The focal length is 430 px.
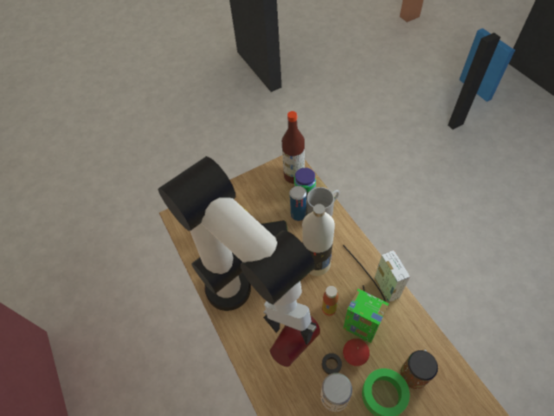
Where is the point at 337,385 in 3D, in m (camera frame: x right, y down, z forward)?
(0.148, 0.435, 1.053)

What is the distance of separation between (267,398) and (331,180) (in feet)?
5.605

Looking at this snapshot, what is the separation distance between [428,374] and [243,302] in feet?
1.777

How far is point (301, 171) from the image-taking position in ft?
4.743

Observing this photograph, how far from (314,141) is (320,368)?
1901 mm

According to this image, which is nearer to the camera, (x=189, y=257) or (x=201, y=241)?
(x=201, y=241)

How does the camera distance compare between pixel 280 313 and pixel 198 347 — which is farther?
pixel 198 347

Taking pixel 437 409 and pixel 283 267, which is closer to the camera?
pixel 283 267

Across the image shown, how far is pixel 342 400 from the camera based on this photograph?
103.3 centimetres

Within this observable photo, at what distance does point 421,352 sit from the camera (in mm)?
1085

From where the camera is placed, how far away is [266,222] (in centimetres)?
145.5

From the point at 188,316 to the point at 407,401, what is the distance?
140.1cm

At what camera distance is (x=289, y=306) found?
922 millimetres

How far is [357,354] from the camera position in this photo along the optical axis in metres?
1.136

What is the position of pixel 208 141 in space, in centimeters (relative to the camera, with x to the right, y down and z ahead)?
(-46.7, -45.0, 291.2)

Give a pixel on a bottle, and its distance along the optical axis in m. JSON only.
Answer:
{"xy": [318, 238], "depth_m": 1.143}

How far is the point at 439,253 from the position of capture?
2357mm

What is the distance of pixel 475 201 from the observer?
253.1 cm

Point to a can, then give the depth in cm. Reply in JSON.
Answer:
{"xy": [419, 369], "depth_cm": 106.3}
